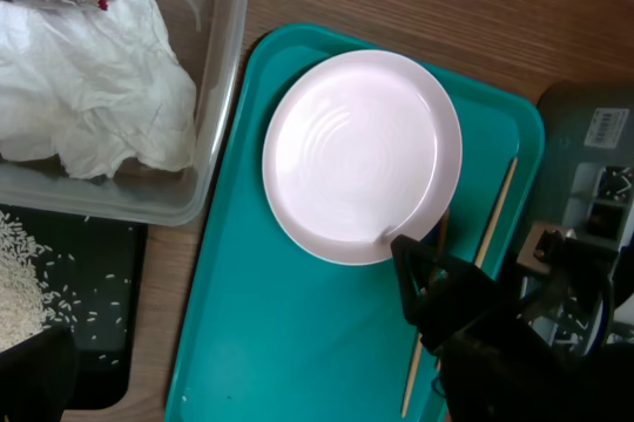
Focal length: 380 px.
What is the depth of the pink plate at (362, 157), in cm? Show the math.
True size ≈ 18.7 cm
Edge pixels: (362, 50), (362, 264)
Apparent size = 264 - 50 = 214 px
Depth = focal length · true size / apparent size = 380 · 18.7 / 214 = 33.2 cm
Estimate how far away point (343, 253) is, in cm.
35.5
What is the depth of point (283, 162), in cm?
33.1
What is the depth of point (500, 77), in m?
0.36
